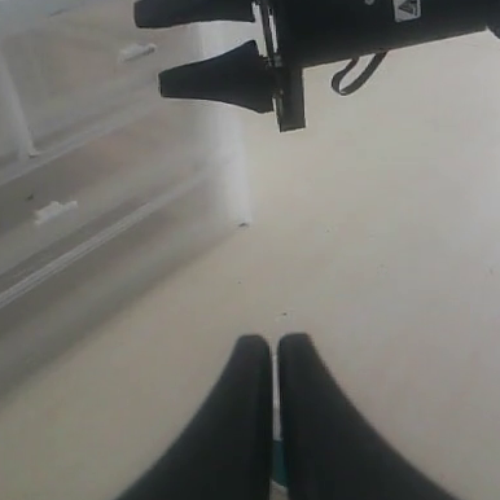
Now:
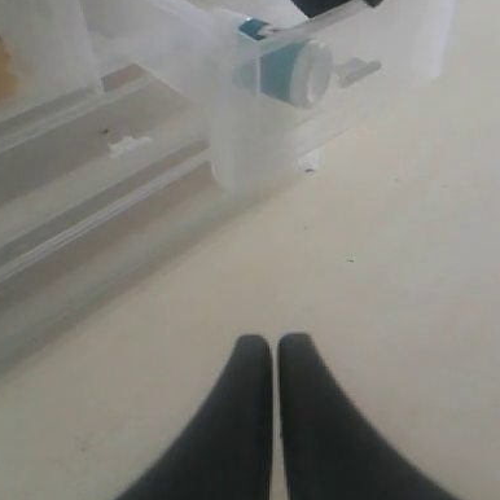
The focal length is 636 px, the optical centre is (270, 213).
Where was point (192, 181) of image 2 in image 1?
[124, 242]
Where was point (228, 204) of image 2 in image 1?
[163, 261]
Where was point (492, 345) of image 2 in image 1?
[422, 391]
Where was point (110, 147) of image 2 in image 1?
[36, 212]
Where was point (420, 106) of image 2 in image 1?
[349, 158]
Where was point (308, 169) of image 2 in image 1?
[242, 223]
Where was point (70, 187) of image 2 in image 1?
out of view
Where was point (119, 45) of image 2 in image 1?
[43, 113]
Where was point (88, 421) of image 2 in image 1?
[16, 498]
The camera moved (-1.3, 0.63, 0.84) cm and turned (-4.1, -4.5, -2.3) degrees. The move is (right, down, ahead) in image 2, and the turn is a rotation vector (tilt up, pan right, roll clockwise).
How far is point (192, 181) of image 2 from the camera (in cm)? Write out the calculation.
In image 1: (124, 242)
Lens distortion: small
With the camera's turn undone = (124, 242) rotated by (4.1, 4.5, 2.3) degrees = (176, 192)
Shift in x = 176 − 192 = -16 px
Pixels from centre = 176 − 270 = -94 px
Depth = (focal length × move right − pixels from centre × move ahead) ÷ shift = (636 × (-1.3) − (-94) × 0.84) ÷ (-16) = (-826.8 − (-78.96)) ÷ (-16) = -747.84 ÷ (-16) = 46.7 cm
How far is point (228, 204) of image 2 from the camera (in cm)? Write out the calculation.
In image 1: (163, 261)
Lens distortion: small
With the camera's turn undone = (163, 261) rotated by (4.1, 4.5, 2.3) degrees = (213, 212)
Shift in x = 213 − 228 = -15 px
Pixels from centre = 213 − 270 = -57 px
Depth = (focal length × move right − pixels from centre × move ahead) ÷ shift = (636 × (-1.3) − (-57) × 0.84) ÷ (-15) = (-826.8 − (-47.88)) ÷ (-15) = -778.92 ÷ (-15) = 51.9 cm
